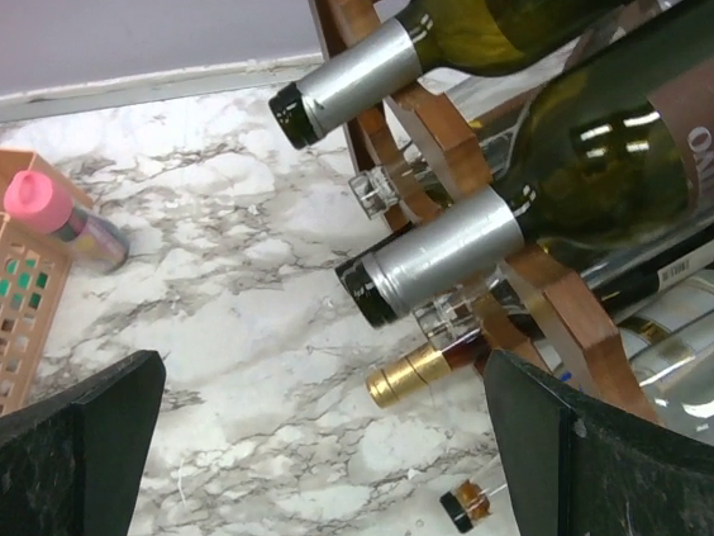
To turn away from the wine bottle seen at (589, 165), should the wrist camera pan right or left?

left

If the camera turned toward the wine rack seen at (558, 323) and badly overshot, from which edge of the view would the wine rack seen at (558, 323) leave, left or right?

left

